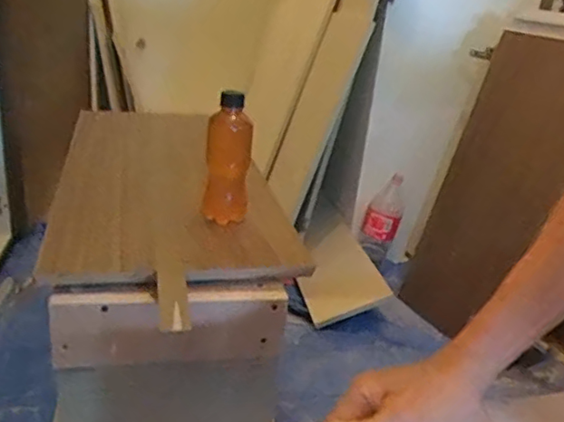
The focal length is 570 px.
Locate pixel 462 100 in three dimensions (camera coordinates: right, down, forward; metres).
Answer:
(0.499, -0.307, 1.581)

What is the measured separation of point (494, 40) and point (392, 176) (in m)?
0.459

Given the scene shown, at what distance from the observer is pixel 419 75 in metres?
1.507

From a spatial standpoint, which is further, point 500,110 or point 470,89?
point 470,89

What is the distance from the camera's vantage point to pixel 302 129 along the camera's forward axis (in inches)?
68.40

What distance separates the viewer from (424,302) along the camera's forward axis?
133.5cm

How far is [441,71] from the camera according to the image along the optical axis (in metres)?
1.531

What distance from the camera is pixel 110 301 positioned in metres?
0.604

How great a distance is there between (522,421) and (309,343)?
79.4cm

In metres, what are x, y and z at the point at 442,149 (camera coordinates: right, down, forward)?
(0.448, -0.171, 1.605)

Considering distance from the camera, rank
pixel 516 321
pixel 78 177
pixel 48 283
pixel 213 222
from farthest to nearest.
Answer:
1. pixel 78 177
2. pixel 213 222
3. pixel 48 283
4. pixel 516 321

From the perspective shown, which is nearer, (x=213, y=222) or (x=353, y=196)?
(x=213, y=222)

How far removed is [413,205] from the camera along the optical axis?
158.9cm

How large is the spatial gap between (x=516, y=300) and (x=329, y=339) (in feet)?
2.812

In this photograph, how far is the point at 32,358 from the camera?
1.104 meters

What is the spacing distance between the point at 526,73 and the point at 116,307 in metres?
1.120

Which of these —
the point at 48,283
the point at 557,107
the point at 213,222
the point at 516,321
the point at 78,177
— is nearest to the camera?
the point at 516,321

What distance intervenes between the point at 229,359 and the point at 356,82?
101.6cm

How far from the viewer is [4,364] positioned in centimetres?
110.2

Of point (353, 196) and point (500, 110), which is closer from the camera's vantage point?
point (500, 110)

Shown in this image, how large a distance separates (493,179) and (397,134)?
306 millimetres

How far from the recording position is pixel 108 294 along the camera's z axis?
1.997 feet

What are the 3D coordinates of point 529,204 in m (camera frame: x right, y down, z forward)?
(0.575, -0.016, 1.328)
